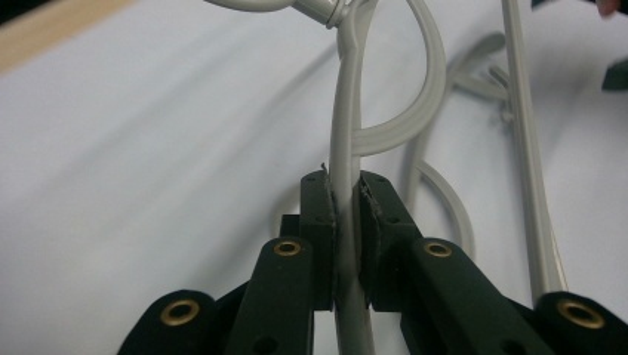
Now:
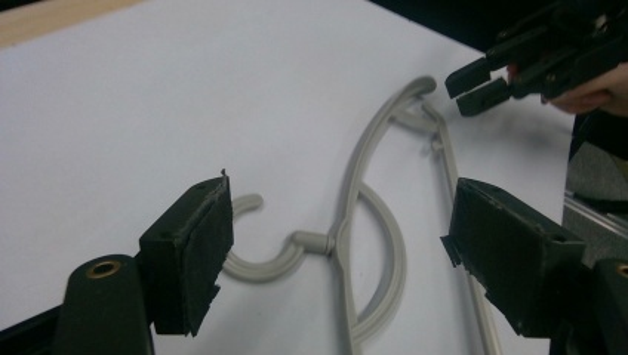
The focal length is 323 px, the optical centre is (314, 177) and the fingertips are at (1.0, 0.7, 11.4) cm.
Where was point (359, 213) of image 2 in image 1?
[421, 195]
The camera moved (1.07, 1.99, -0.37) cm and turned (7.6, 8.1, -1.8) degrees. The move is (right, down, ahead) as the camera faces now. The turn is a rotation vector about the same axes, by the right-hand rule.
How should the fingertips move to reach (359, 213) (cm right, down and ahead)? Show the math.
Match in image 1: (421, 195)
Lens distortion: small
Without the rotation = (421, 195) rotated by (-7.6, -8.1, 1.8) degrees = (372, 240)
Parallax in y = 240 - 213 = 27 px
Pixels from centre = 240 - 177 = 63 px
Depth = (focal length * move down - pixels from centre * move ahead) / parallax = (323 * 1.99 - 63 * (-0.37)) / 27 = (642.77 - (-23.31)) / 27 = 666.08 / 27 = 24.7 cm
Right of the camera = (x - centre x) * depth / focal length = (359 - 314) * 24.7 / 323 = 3.4 cm
Down from the camera = (y - centre y) * depth / focal length = (213 - 177) * 24.7 / 323 = 2.8 cm
Offset = (right, down, depth) - fingertips = (3.4, 2.8, 24.7) - (1.0, 0.7, 11.4) = (2.4, 2.1, 13.3) cm
Is that point where the fingertips would close? no
